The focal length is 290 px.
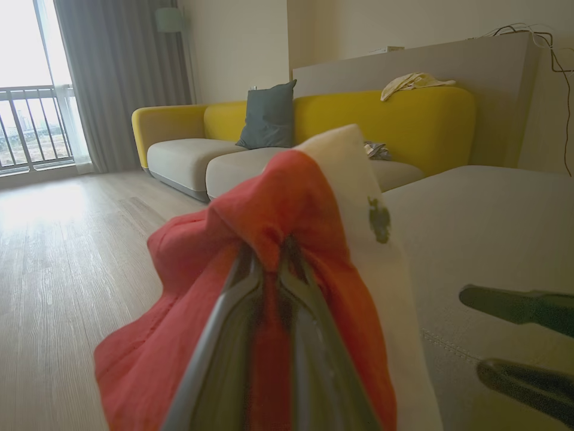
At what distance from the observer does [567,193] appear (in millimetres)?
778

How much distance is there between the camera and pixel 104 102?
291.1cm

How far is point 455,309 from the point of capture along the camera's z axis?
1.373 feet

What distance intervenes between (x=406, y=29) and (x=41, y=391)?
7.521 ft

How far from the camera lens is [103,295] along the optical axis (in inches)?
41.26

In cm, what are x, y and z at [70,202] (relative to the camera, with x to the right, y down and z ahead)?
(-160.2, -9.4, 209.0)

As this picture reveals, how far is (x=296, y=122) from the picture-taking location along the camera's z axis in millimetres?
1776

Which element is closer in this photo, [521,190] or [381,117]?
[521,190]

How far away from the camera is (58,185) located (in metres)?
2.579

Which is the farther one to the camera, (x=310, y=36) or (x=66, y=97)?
(x=66, y=97)

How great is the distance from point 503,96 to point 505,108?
5.2cm

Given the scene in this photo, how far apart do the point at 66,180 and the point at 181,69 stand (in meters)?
1.757

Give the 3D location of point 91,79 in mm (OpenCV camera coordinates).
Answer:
(-1962, -1363, 2790)

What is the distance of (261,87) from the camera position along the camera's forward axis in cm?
253.5

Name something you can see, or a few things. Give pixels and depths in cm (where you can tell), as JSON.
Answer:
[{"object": "red cloth", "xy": [179, 335]}, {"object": "yellow sofa", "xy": [406, 120], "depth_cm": 130.0}, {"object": "grey pillow", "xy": [268, 117], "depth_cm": 181.3}]

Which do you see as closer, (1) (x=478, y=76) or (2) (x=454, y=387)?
(2) (x=454, y=387)

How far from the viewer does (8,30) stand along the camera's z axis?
237.7 cm

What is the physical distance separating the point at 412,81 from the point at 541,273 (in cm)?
118.6
